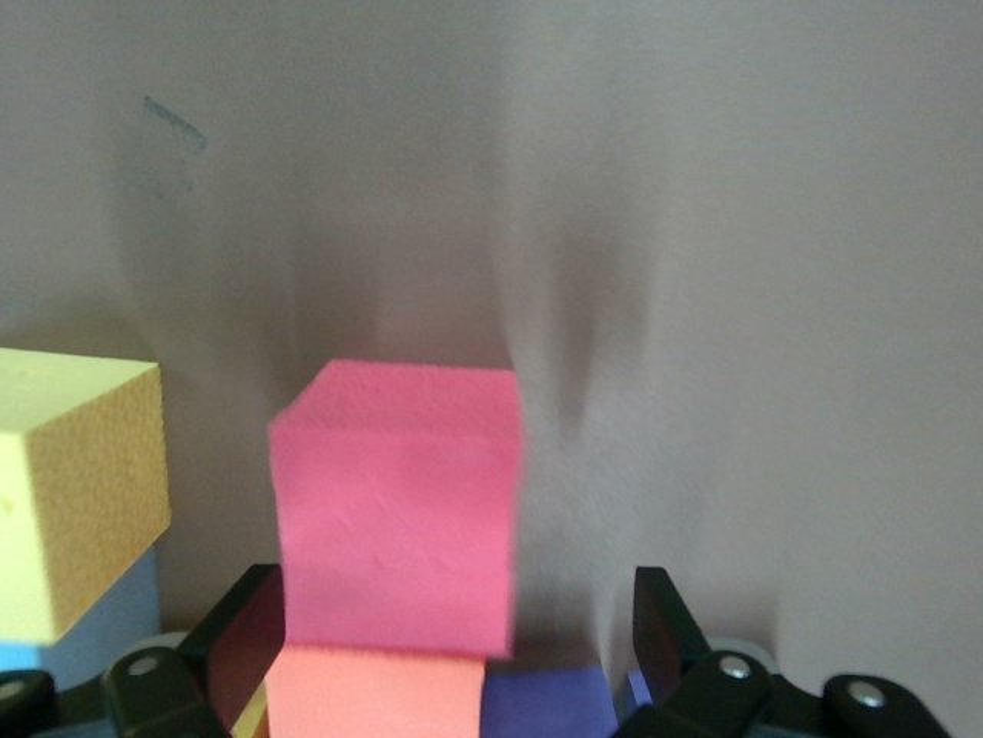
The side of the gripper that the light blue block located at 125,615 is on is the left.
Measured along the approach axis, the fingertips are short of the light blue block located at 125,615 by 3.1 centimeters.
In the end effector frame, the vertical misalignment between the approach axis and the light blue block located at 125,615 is 2.1 centimeters down.
